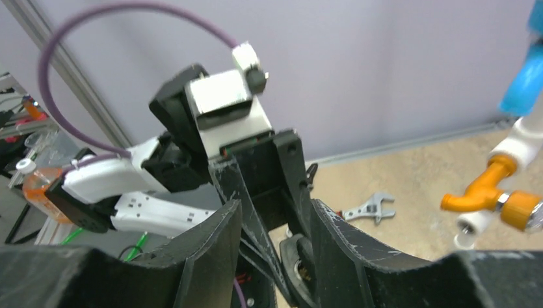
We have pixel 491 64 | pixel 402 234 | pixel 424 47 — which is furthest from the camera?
pixel 491 64

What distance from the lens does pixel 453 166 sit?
681 millimetres

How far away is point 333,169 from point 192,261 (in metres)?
0.698

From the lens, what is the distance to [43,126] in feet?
3.883

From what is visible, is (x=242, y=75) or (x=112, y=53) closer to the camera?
(x=242, y=75)

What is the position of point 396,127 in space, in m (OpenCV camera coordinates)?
(0.349, -0.074, 0.779)

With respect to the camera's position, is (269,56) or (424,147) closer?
(269,56)

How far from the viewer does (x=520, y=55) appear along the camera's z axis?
661mm

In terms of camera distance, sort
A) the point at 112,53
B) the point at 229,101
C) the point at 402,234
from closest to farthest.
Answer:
the point at 229,101, the point at 112,53, the point at 402,234

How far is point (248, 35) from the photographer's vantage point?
0.567 meters

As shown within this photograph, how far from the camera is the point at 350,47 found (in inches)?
23.92

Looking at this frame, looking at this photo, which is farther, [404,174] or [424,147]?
[424,147]

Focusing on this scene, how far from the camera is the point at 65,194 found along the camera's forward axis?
1.389ft

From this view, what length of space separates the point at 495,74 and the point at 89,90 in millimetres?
943

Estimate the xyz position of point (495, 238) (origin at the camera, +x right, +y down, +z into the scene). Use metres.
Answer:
(0.447, 0.167, 0.545)

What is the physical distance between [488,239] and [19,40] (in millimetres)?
991

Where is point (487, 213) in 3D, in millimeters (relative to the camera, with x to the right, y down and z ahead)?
(329, 91, 417)

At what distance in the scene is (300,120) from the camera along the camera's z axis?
0.728 meters

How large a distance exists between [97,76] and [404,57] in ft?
2.175

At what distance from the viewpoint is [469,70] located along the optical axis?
2.211 ft

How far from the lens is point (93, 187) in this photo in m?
0.414

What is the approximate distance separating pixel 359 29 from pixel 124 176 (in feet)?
1.696

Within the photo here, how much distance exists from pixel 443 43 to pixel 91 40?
729 mm
